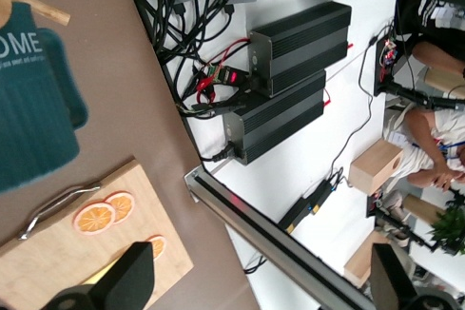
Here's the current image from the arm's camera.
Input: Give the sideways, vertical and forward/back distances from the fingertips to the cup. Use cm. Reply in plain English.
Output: To get to the cup: 13.2 centimeters left, 6.7 centimeters up and 4.7 centimeters forward.
